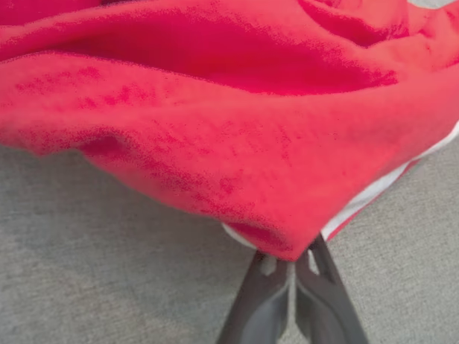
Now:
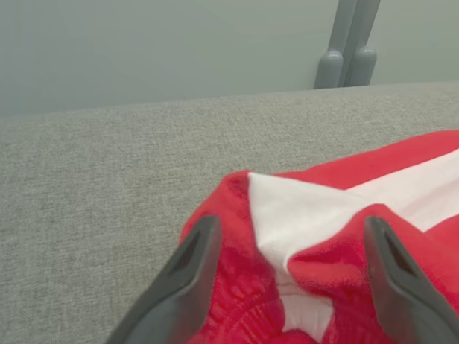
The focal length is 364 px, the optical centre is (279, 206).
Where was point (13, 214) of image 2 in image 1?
out of view
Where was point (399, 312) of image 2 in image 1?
on the gripper
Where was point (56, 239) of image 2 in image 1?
out of view
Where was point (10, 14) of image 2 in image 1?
out of view
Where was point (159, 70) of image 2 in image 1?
out of view
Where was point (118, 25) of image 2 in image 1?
out of view
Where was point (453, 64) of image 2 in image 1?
out of view
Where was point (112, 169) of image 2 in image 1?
out of view
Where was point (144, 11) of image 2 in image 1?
out of view
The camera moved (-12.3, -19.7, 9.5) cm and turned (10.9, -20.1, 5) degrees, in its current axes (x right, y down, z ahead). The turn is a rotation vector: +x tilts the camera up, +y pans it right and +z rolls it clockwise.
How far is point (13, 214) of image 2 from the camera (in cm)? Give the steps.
Match in image 1: out of view, so can't triangulate
Estimated depth ≈ 16.2 cm
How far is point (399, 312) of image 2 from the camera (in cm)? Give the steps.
Match in image 1: it moves with the camera, so can't triangulate
Estimated depth ≈ 8.0 cm
